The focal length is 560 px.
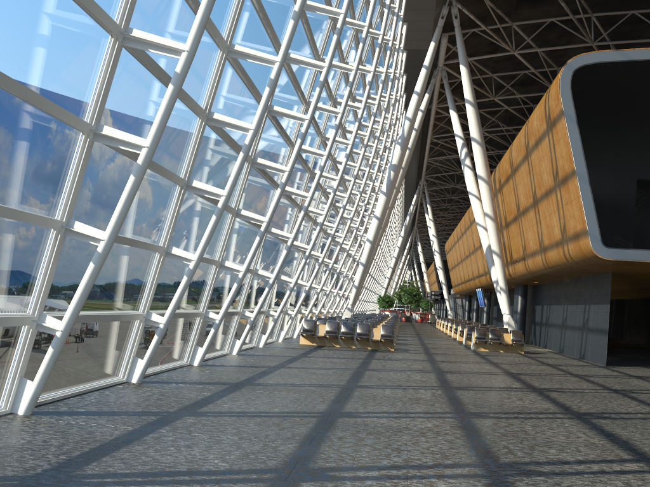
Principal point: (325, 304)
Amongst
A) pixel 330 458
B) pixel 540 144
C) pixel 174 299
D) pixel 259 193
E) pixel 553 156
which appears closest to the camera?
pixel 330 458

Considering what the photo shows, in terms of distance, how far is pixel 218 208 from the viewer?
8810mm

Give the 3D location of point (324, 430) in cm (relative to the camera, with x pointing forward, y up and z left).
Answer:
(646, -146, 0)

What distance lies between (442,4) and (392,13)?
131 inches

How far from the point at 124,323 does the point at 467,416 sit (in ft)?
17.3

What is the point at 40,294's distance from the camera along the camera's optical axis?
6343 millimetres

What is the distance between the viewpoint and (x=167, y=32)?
7.21 meters

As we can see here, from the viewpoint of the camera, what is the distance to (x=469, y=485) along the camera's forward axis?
476 cm

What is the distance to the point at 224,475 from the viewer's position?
461cm

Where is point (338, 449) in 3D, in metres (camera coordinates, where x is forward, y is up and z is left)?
(5.66, -1.48, -0.14)

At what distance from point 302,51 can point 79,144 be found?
795cm

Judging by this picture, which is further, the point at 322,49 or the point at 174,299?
the point at 322,49

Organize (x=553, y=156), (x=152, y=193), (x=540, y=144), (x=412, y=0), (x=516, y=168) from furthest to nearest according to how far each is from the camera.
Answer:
1. (x=412, y=0)
2. (x=516, y=168)
3. (x=540, y=144)
4. (x=553, y=156)
5. (x=152, y=193)

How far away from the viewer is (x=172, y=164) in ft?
27.7

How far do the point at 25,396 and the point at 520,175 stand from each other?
1836 cm

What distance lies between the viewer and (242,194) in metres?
11.6

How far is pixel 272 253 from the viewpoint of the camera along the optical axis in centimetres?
1584

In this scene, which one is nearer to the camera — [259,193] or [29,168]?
[29,168]

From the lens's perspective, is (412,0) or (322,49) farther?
(412,0)

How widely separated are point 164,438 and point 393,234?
49698 millimetres

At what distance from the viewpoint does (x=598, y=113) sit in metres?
18.5

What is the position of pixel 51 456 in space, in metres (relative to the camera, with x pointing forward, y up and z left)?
(4.84, -1.32, 2.37)

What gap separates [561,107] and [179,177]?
10956 millimetres
